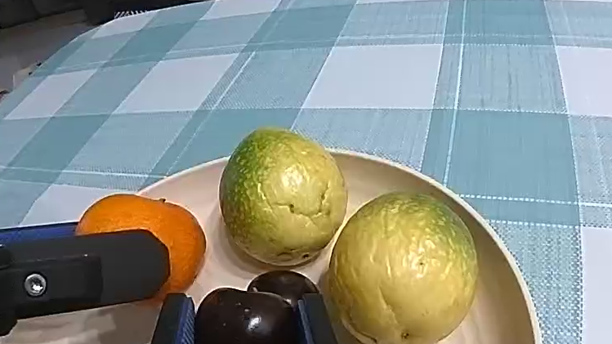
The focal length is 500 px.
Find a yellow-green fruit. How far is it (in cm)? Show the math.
Pixel: (281, 197)
Edges: (251, 260), (311, 140)
Apparent size = sqrt((311 - 251)^2 + (260 - 140)^2) = 134 px
True size ≈ 5.1 cm
Distance = focal length * true size / apparent size = 500 * 5.1 / 134 = 19.0 cm
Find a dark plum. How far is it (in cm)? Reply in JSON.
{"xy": [246, 335], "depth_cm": 12.0}
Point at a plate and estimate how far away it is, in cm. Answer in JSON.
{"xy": [514, 319], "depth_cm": 13.6}
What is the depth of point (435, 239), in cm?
14.0
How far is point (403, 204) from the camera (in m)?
0.150
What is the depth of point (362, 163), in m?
0.205
